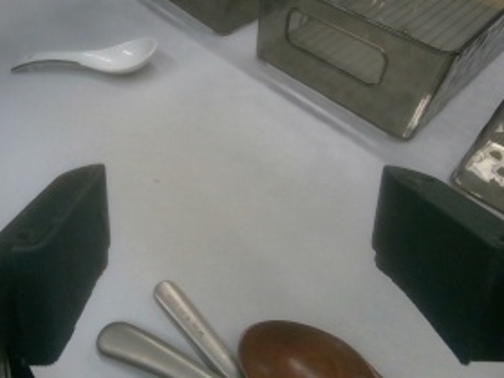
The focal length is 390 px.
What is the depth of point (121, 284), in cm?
22.4
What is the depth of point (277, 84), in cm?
33.1
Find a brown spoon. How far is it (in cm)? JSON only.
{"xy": [286, 349], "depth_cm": 18.1}
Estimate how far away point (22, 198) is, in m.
0.265
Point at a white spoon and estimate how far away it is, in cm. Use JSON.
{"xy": [121, 58], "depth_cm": 34.7}
